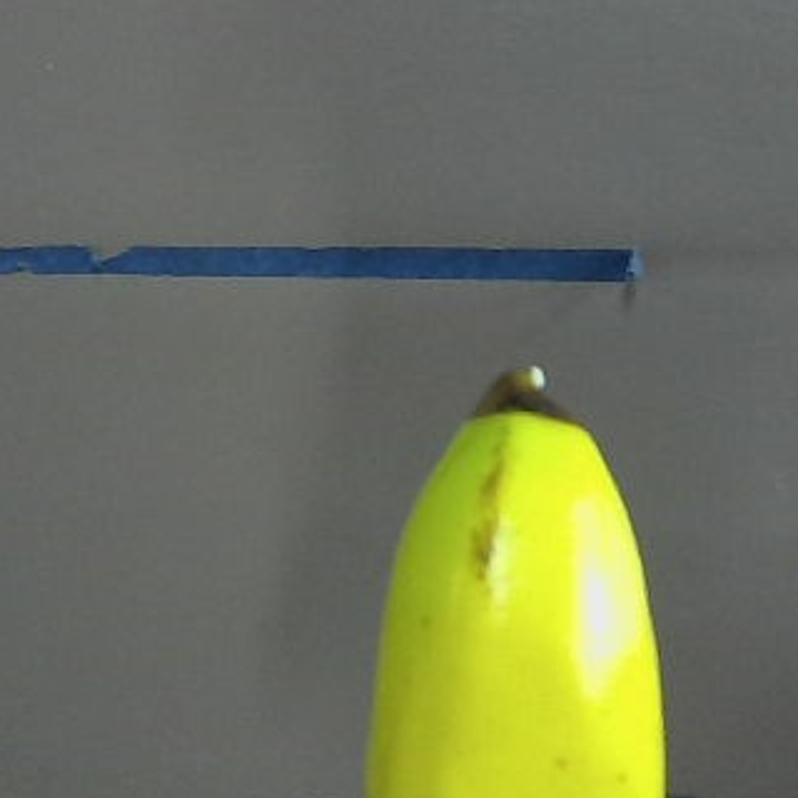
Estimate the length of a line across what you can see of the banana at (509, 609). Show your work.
Actual size ≈ 3.2 cm
Edges: (385, 609), (647, 609)
Size in pixels = 647 - 385 = 262 px
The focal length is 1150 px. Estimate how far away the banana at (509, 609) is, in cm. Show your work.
Depth = focal length × actual size / size in pixels = 1150 × 3.2 / 262 = 14.0 cm
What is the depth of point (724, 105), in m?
0.350
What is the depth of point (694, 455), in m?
0.345
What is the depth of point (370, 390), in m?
0.370
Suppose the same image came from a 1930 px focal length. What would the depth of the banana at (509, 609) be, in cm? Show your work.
Depth = focal length × actual size / size in pixels = 1930 × 3.2 / 262 = 23.6 cm
